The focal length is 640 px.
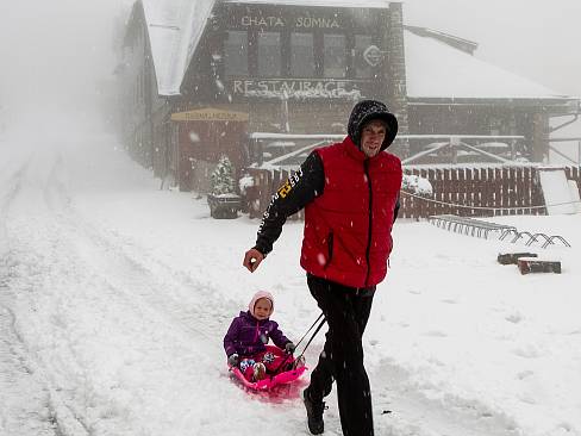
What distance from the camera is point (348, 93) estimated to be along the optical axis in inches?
916

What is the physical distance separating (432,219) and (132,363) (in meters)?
9.30

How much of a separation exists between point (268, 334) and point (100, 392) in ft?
4.32

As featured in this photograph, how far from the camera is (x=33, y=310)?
22.6 ft

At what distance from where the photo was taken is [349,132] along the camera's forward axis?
3.70 m

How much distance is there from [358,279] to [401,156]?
1796cm

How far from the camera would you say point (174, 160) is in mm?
23415

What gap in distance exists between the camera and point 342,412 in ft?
11.9

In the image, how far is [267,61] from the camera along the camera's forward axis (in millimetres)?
23252

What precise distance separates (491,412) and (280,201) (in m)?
2.05

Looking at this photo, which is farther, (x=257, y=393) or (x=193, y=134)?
(x=193, y=134)

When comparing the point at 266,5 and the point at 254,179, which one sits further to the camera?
the point at 266,5

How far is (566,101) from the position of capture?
23692 millimetres

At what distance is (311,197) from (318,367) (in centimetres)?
112

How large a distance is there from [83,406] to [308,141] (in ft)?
53.5

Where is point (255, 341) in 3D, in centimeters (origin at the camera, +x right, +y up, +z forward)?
(-27, -96, 507)

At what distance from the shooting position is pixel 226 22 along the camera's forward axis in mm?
22613

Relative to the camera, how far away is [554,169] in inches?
598

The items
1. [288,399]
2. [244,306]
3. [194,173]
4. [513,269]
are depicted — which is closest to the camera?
[288,399]

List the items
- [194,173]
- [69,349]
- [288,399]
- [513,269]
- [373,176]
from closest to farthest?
[373,176] → [288,399] → [69,349] → [513,269] → [194,173]

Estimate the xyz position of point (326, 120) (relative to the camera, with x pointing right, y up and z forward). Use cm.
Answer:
(132, 353, 2330)

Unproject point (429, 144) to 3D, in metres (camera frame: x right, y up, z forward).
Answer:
(5.06, 2.68, 23.33)

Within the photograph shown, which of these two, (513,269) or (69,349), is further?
(513,269)
